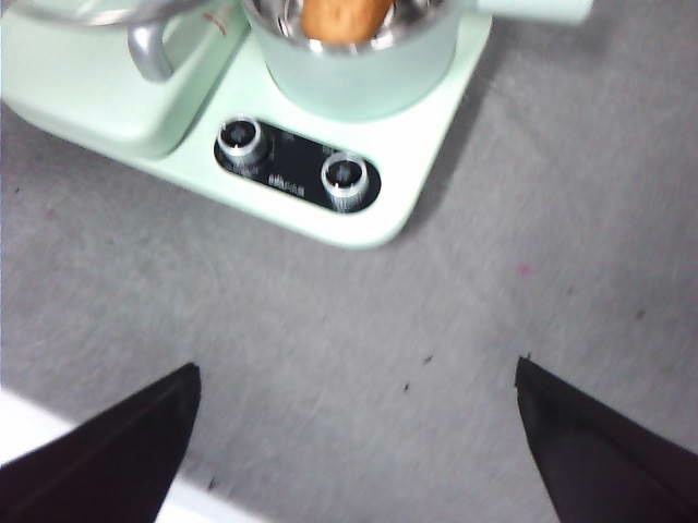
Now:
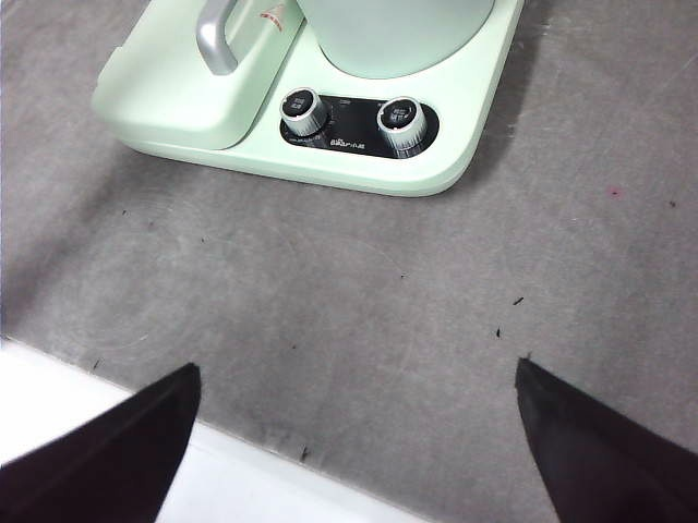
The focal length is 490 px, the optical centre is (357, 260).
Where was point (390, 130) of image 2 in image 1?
[333, 187]
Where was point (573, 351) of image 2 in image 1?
[466, 413]
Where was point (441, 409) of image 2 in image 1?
[346, 454]
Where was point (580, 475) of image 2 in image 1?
on the gripper
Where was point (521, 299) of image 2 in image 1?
[431, 358]
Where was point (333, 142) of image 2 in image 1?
[271, 179]
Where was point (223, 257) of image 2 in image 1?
[135, 266]
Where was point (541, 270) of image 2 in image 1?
[451, 334]
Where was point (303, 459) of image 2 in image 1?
[210, 489]
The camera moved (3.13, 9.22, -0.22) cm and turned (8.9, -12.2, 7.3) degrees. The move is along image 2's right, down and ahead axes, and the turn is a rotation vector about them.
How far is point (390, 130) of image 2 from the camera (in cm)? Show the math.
Match in image 1: (333, 187)
Lens distortion: small
With the camera's turn undone = (333, 187) rotated by (-8.9, 12.2, -7.3) degrees = (433, 260)
Shift in y = 260 − 130 = 130 px
Pixels from centre = 260 − 260 = 0 px
Depth = (focal length × move down − pixels from centre × move ahead) ÷ shift = (490 × 9.22 − 0 × (-0.22)) ÷ 130 = (4517.8 − 0) ÷ 130 = 4517.8 ÷ 130 = 34.8 cm
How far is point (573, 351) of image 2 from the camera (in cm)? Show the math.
Match in image 1: (466, 413)
Lens distortion: small
With the camera's turn undone = (466, 413) rotated by (-8.9, 12.2, -7.3) degrees = (622, 493)
Shift in y = 493 − 351 = 142 px
Pixels from centre = 493 − 260 = 233 px
Depth = (focal length × move down − pixels from centre × move ahead) ÷ shift = (490 × 9.22 − 233 × (-0.22)) ÷ 142 = (4517.8 − (-51.26)) ÷ 142 = 4569.06 ÷ 142 = 32.2 cm
